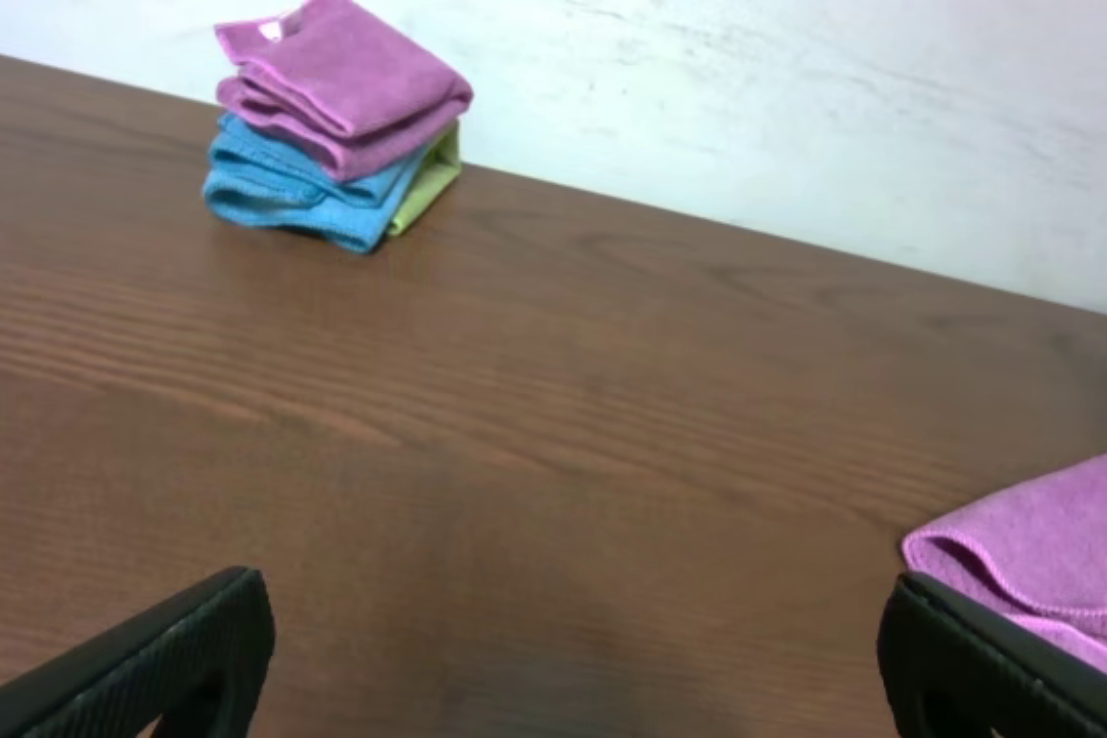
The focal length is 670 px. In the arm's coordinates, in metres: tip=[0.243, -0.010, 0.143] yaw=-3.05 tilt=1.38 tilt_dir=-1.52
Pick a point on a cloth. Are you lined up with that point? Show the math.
Cloth: pixel (341, 89)
Where the gripper would land if lowered vertically: below the picture
Error right in the picture ≈ -0.133 m
Error up in the picture ≈ 0.377 m
Picture right, in the arm's axes = (cos(yaw), sin(yaw)) = (cos(-3.05), sin(-3.05)) = (-0.996, -0.091)
Picture up, in the arm's axes = (-sin(yaw), cos(yaw)) = (0.091, -0.996)
Move = error right × picture right + error up × picture up = -0.133 × (-0.996, -0.091) + 0.377 × (0.091, -0.996) = (0.167, -0.363) m
Goal = tip + move = (0.243, -0.010) + (0.167, -0.363) = (0.410, -0.373) m
Length of the move = √(0.167² + (-0.363)²) = 0.400 m
Lined up (within 0.02 m)? 0.400 ≥ 0.02, so no
